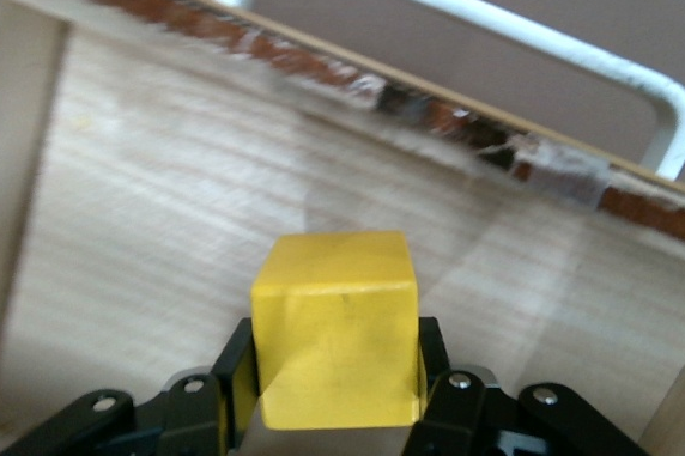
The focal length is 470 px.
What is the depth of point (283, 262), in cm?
15.4
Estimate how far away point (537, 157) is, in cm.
12.2
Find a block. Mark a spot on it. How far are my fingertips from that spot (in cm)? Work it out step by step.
Where the fingertips would meet: at (338, 339), depth ≈ 16.4 cm
Block: at (334, 327), depth ≈ 13.7 cm
Ahead = object depth − fingertip depth = 13.7 − 16.4 = -2.7 cm
Right of the fingertips ≈ 0.1 cm
Down from the fingertips ≈ -1.3 cm
Total distance = √(ahead² + right² + down²) = √((-2.7)² + 0.1² + (-1.3)²) = 3.0 cm
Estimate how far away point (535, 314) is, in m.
0.202
